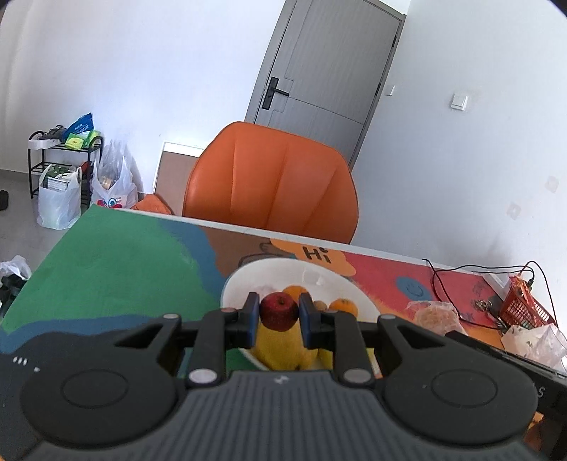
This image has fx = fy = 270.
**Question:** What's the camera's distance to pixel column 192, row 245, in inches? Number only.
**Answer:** 15.5

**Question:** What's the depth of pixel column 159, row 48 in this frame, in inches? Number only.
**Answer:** 49.6

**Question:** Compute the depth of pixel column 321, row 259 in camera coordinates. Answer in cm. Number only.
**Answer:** 47.9

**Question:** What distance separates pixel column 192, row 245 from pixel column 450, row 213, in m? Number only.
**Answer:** 1.102

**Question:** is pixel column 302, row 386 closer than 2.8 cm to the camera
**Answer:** No.

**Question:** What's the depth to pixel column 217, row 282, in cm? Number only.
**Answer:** 34.3

